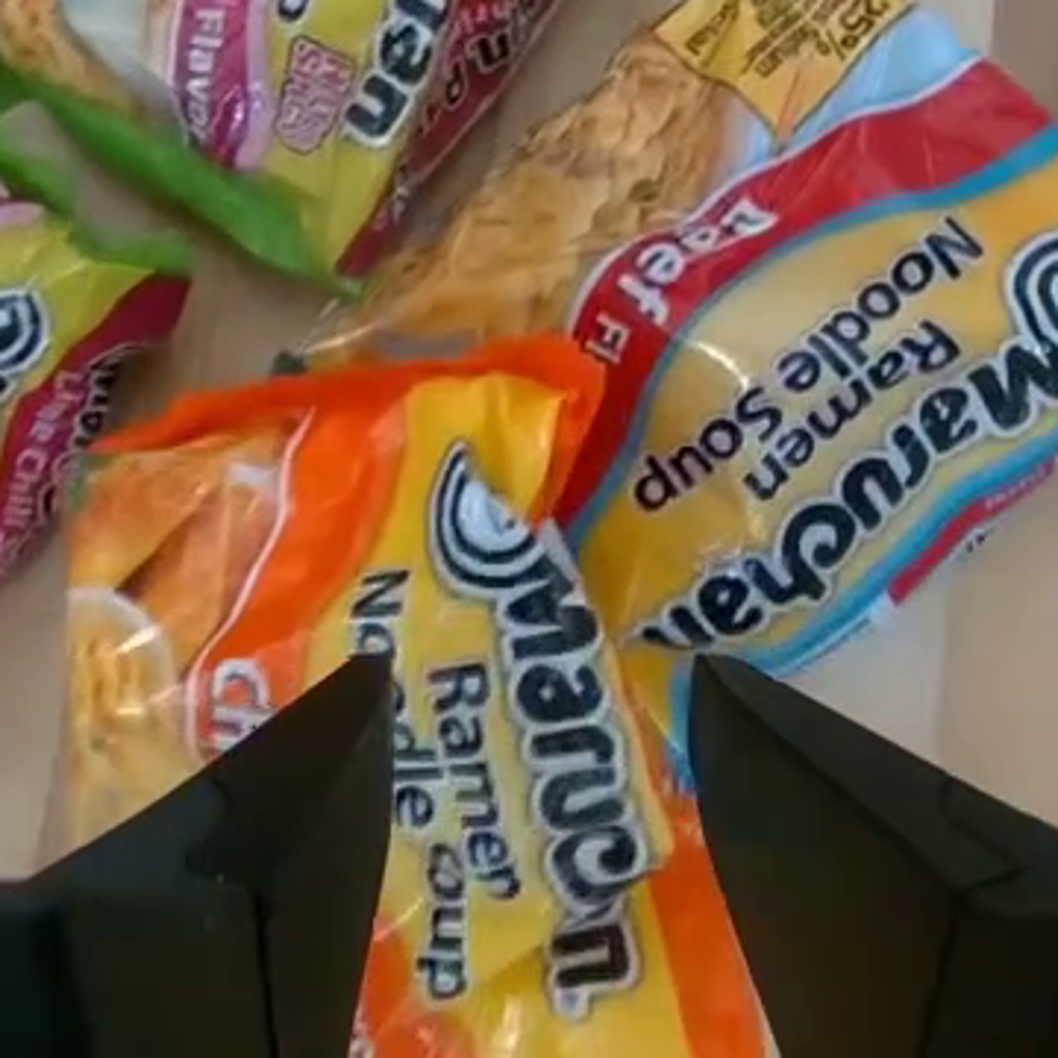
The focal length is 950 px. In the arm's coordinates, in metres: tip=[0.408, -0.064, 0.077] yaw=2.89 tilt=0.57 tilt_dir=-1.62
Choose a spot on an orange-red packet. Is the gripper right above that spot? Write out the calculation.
Orange-red packet: pixel (474, 677)
Where the gripper would land: (547, 706)
Error right in the picture ≈ -0.010 m
Error up in the picture ≈ 0.004 m
Picture right, in the arm's axes = (cos(yaw), sin(yaw)) = (cos(2.89), sin(2.89)) = (-0.969, 0.249)
Picture up, in the arm's axes = (-sin(yaw), cos(yaw)) = (-0.249, -0.969)
Move = error right × picture right + error up × picture up = -0.010 × (-0.969, 0.249) + 0.004 × (-0.249, -0.969) = (0.009, -0.006) m
Goal = tip + move = (0.408, -0.064) + (0.009, -0.006) = (0.417, -0.070) m
Length of the move = √(0.009² + (-0.006)²) = 0.011 m
Lined up (within 0.02 m)? 0.011 < 0.02, so yes
